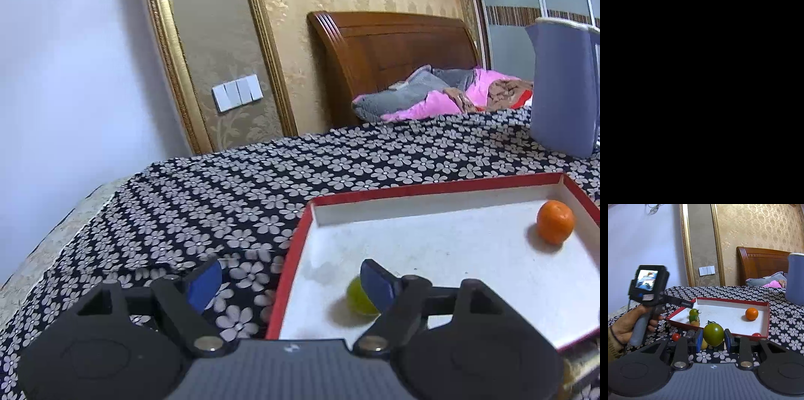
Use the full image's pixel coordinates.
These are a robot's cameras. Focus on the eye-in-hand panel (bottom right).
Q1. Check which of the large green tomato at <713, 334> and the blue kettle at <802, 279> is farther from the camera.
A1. The blue kettle

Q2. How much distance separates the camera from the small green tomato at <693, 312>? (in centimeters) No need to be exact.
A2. 38 centimeters

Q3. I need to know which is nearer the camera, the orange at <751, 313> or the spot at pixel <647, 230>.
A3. The orange at <751, 313>

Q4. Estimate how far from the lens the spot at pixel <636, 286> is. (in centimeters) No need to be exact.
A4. 22 centimeters

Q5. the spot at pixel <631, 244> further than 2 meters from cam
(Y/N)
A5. N

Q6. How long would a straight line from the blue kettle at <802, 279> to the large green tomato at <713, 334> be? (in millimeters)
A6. 473 millimeters

